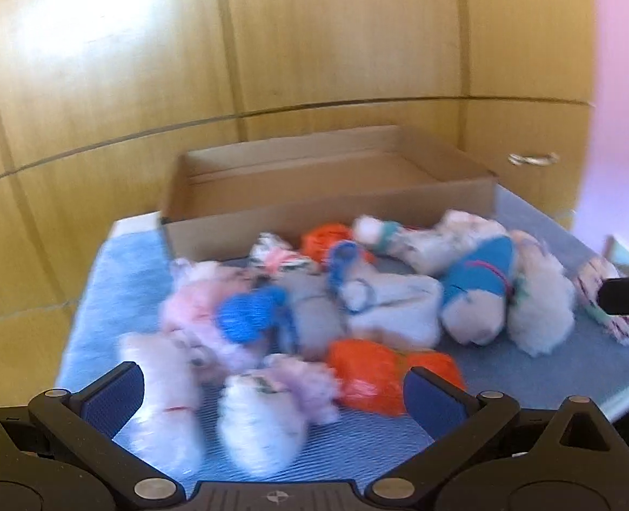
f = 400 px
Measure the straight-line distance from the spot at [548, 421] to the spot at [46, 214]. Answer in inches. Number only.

24.6

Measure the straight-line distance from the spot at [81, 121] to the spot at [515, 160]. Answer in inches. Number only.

27.2

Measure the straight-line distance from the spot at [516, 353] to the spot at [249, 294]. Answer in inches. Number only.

6.8

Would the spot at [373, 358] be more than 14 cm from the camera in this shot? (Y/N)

Y

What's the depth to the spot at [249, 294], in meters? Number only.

0.235

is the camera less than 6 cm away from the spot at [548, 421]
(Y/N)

N

